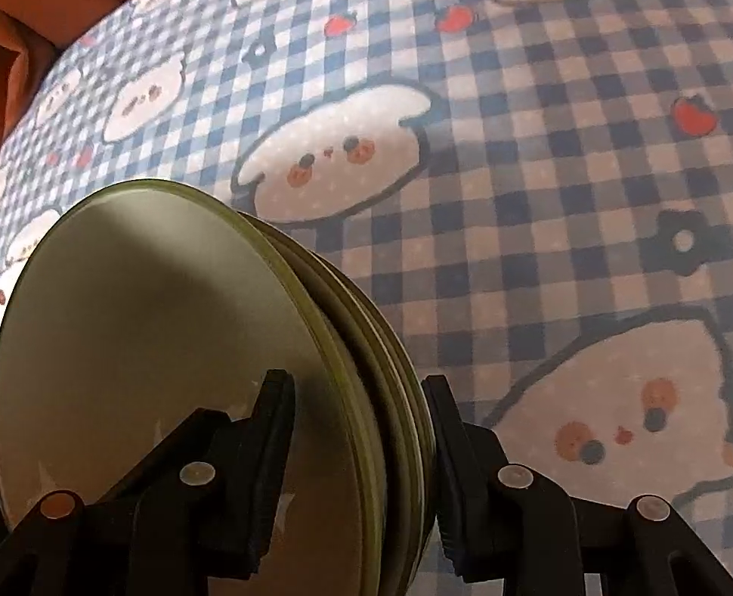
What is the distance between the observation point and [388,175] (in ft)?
0.716

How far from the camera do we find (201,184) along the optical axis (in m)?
0.272

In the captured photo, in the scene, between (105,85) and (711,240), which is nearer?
(711,240)

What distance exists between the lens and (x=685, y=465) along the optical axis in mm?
137

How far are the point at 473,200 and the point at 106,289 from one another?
151 millimetres

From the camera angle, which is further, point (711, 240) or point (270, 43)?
point (270, 43)

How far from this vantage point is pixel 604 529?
7.0 centimetres

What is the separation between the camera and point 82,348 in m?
0.123

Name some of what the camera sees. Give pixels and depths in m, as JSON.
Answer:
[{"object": "green plates", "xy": [146, 349], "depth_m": 0.128}]

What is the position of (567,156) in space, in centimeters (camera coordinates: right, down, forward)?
(8.9, -6.1, 18.5)

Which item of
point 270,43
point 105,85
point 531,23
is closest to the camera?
point 531,23

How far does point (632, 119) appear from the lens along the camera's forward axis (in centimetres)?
17.5

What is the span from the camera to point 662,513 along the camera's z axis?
0.212 ft

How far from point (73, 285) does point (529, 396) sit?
6.34 inches

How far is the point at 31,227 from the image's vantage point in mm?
370

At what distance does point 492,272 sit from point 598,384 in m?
0.063

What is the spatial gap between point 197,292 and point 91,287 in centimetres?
3.4

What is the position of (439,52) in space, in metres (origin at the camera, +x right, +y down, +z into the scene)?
(0.041, -0.132, 0.226)
